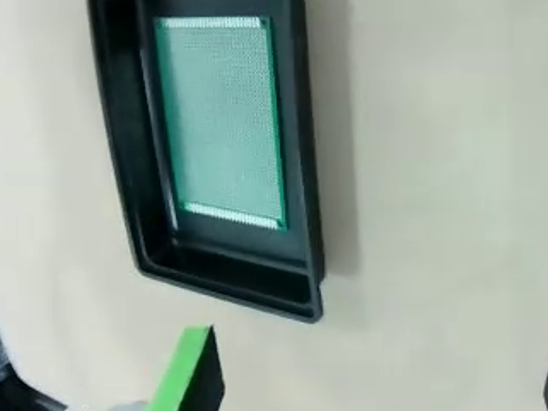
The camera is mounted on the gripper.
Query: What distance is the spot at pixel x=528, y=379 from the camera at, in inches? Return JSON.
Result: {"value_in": 11.8}
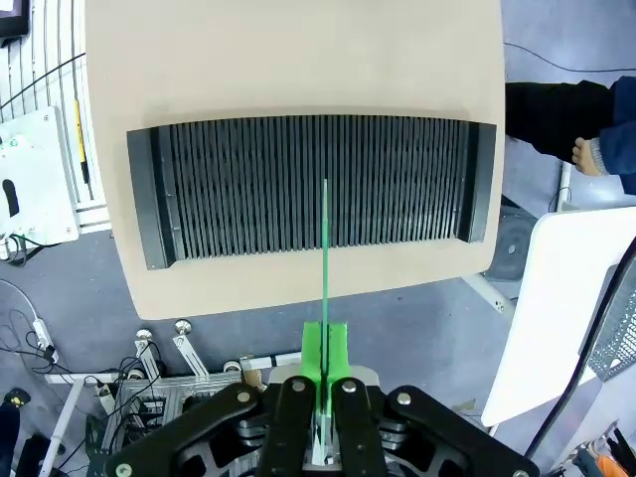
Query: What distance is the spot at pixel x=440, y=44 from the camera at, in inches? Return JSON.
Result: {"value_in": 16.7}
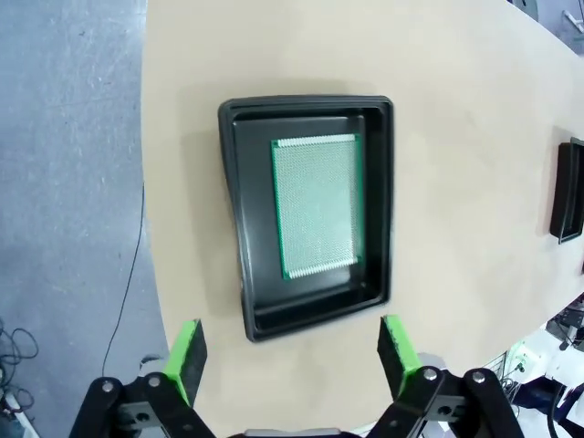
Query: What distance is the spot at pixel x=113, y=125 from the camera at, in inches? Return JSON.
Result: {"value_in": 36.4}
